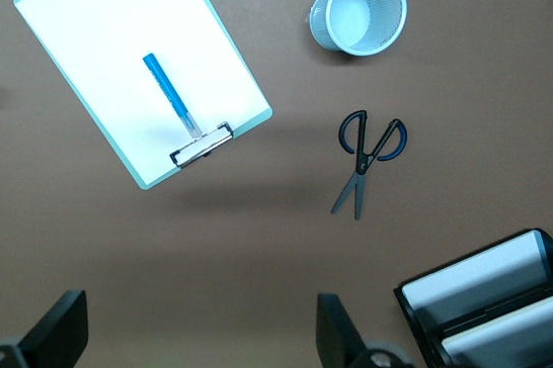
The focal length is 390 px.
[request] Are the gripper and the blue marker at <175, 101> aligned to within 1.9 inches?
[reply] Nope.
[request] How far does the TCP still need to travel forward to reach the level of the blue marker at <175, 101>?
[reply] Something like 383 millimeters.
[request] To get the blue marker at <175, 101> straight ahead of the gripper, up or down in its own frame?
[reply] You'd move up.
